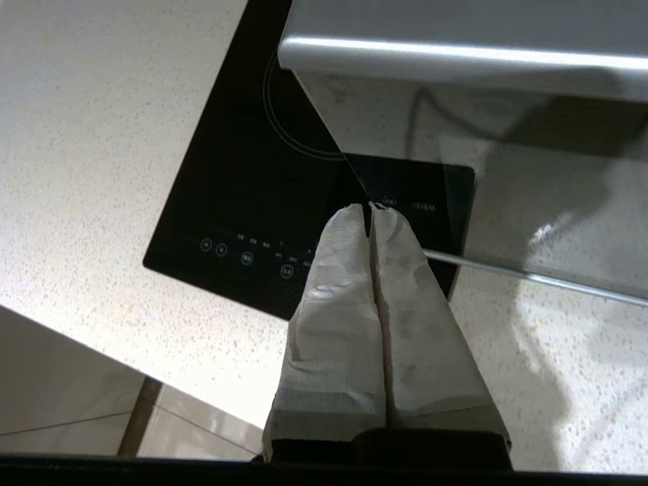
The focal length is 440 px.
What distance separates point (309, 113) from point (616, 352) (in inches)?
13.22

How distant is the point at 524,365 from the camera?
33.2 centimetres

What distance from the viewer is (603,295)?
31.9cm

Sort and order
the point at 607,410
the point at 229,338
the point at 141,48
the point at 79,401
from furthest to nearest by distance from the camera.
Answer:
the point at 79,401 > the point at 141,48 > the point at 229,338 > the point at 607,410

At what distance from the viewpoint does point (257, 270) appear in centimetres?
41.7

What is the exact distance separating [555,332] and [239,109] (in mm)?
371

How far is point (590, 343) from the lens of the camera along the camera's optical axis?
0.323 m

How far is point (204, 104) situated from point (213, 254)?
7.09 inches

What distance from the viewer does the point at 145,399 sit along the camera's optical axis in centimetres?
129.9

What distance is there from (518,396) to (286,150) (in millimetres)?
302

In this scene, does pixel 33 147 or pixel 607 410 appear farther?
pixel 33 147

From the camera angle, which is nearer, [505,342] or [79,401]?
[505,342]

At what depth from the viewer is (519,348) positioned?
0.336 meters

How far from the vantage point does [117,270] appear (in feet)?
1.563

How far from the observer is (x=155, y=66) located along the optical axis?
532mm

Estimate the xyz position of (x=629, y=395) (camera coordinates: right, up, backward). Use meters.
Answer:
(0.221, -0.110, -0.308)

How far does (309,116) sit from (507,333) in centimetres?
27.2

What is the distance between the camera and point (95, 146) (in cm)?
53.1

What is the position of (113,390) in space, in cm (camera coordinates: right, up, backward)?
(-57.4, -40.3, -117.5)

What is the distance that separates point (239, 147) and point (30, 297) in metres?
0.310

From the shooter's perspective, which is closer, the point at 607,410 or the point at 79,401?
the point at 607,410

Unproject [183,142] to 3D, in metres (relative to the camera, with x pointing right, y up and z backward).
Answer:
(-0.159, 0.113, -0.489)

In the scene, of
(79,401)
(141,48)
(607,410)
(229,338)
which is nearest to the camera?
(607,410)
